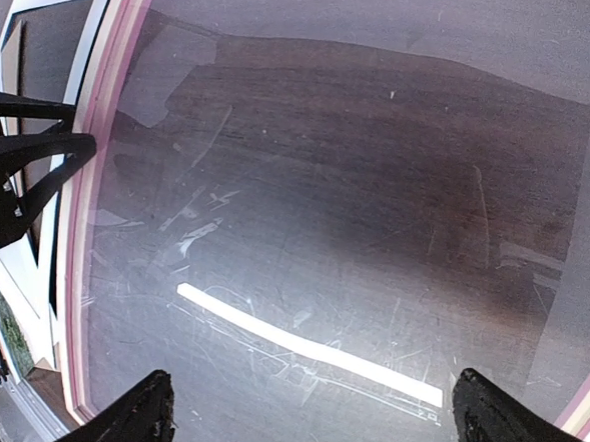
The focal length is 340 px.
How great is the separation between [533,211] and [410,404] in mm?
98

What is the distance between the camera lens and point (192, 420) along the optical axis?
7.54 inches

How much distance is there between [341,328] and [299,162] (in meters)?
0.074

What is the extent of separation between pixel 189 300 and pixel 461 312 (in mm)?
136

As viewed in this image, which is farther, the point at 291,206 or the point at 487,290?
the point at 291,206

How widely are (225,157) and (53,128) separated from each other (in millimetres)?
144

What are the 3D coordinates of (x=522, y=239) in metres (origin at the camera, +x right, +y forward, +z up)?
(0.086, 0.108, -0.007)

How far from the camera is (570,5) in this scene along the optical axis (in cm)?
8.6

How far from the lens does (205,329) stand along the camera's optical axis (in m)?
0.175

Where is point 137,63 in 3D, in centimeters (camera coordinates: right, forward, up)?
(-9.9, 18.1, 9.7)

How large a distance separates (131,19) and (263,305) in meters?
0.191

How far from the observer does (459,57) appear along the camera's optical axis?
11.1 centimetres

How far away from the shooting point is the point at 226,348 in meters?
0.170

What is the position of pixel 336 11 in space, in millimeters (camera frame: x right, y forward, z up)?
(17, 129, 92)

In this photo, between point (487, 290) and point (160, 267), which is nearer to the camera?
point (487, 290)

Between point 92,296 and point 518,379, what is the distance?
0.271 metres

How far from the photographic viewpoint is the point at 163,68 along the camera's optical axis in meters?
0.172

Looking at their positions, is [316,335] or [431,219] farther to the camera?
[316,335]

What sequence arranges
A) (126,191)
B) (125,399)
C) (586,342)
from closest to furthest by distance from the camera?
(125,399) → (586,342) → (126,191)

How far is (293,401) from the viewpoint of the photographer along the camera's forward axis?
157mm

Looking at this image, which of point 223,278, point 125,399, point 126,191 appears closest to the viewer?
point 125,399

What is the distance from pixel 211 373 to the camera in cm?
17.8

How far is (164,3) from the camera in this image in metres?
0.169
